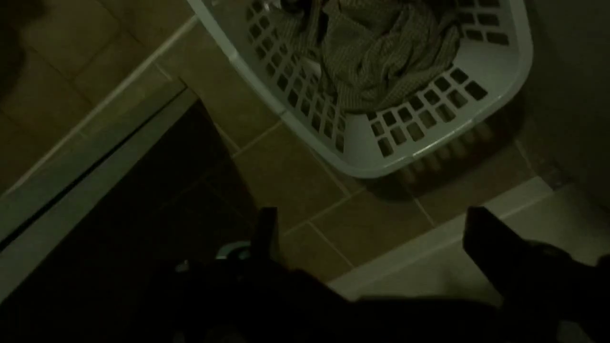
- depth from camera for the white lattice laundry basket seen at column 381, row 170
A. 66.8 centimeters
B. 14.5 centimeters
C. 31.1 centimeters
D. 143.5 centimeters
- A. 66.8 centimeters
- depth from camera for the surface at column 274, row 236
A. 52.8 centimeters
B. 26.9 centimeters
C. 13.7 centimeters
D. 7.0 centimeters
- C. 13.7 centimeters
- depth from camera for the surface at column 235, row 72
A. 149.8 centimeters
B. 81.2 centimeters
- B. 81.2 centimeters
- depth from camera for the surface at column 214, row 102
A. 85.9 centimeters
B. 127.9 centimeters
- A. 85.9 centimeters
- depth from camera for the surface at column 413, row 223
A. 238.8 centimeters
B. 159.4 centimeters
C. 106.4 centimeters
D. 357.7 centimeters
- C. 106.4 centimeters
